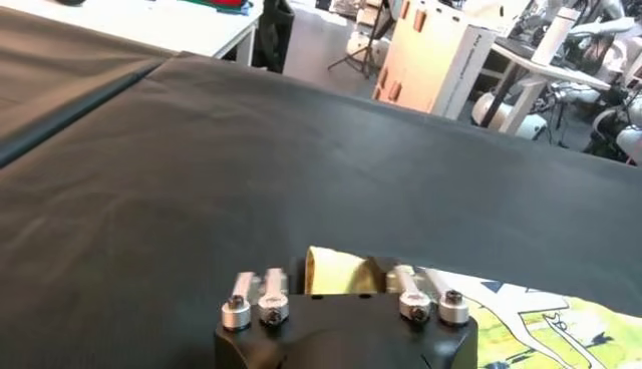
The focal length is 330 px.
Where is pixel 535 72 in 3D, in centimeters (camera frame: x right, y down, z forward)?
(82.3, -43.4, 125.9)

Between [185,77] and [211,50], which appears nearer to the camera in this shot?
[185,77]

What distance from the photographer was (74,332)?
0.170 meters

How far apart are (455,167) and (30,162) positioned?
43.2 cm

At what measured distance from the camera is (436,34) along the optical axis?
1220 mm

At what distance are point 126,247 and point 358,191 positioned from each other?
0.672 ft

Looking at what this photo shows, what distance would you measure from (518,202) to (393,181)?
0.160m

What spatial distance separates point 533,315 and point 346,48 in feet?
13.545

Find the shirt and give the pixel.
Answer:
(336, 272)

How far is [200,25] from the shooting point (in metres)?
0.652

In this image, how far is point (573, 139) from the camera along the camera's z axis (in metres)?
3.289

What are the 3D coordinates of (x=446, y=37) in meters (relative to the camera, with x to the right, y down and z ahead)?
(0.437, -0.516, 1.144)

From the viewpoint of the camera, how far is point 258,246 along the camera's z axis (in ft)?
0.808

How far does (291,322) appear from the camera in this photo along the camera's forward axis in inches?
6.08

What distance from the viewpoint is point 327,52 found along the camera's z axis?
366.4 cm

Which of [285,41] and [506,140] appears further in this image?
[285,41]

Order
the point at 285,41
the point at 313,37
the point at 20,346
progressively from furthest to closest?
the point at 313,37, the point at 285,41, the point at 20,346

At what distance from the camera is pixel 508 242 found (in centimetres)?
32.4
